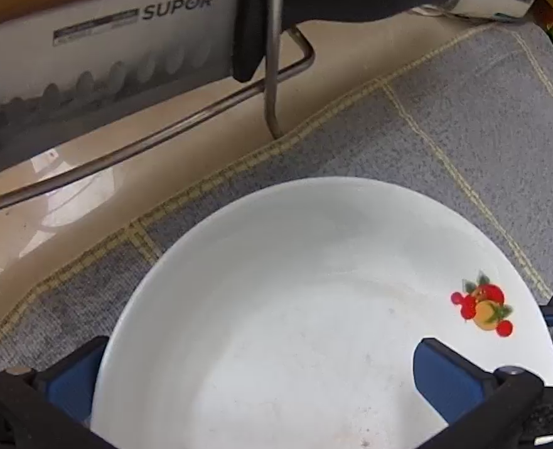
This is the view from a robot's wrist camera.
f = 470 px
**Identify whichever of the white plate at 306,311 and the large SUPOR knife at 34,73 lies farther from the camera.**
the white plate

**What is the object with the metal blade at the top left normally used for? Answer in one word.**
Cutting

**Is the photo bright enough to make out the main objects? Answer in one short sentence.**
Yes, the lighting is good enough to see the main objects clearly.

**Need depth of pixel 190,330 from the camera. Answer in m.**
0.155 metres

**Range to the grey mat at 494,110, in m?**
0.263 metres

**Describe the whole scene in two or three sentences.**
A white dish with a small fruit design sits on a grey cloth with yellow stitching, and dark gripper fingers with blue pads are on either side at the bottom. Behind it are a large SUPOR knife and a bent metal wire frame. A shiny beige surface shows beyond the edge of the cloth.

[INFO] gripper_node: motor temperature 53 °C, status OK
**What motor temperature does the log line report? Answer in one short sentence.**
The log line reports a motor temperature of 53 °C.

